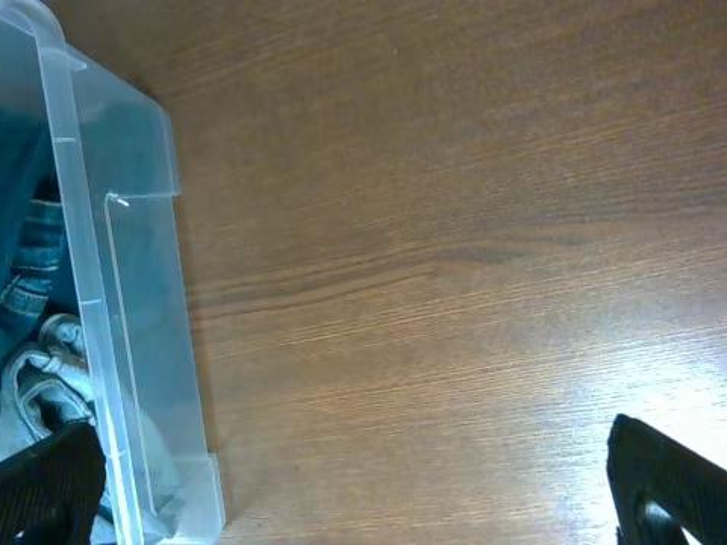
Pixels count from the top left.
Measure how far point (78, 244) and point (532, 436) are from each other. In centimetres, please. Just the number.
31.2
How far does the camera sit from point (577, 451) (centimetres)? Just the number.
34.7
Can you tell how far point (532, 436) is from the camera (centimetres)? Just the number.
35.0
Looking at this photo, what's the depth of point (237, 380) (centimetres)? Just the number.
37.8
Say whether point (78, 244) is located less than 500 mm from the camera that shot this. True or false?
true
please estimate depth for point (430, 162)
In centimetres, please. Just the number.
34.2
